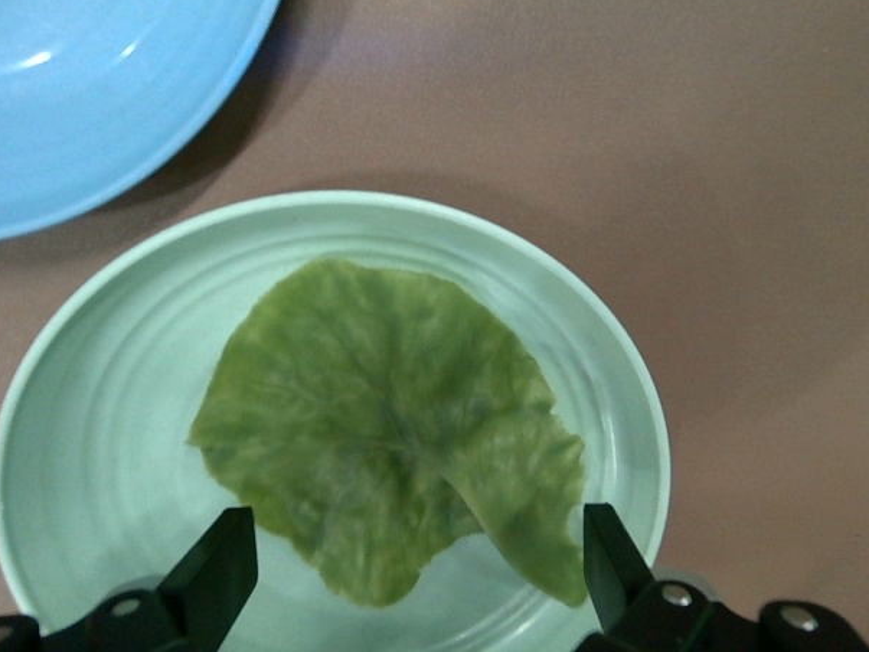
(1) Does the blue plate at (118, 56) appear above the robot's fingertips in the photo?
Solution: Yes.
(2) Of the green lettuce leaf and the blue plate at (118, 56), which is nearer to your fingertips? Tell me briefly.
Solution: closer: the green lettuce leaf
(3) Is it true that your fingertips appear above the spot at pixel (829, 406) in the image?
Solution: No.
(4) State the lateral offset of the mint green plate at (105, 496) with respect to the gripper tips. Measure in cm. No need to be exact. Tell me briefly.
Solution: About 10 centimetres left, I think.
